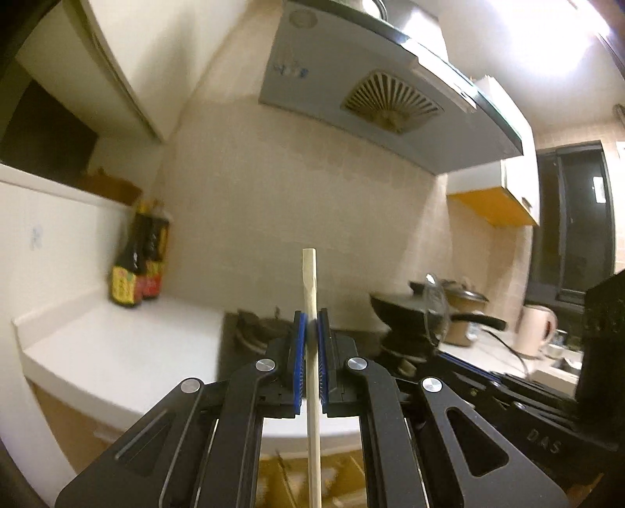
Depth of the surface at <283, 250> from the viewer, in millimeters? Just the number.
838
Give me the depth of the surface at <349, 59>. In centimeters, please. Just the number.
49.4
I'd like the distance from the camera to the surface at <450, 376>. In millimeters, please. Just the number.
110
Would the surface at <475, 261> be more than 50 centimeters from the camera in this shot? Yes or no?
yes
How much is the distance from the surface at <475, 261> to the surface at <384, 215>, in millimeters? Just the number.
726
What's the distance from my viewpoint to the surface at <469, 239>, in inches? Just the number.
45.3
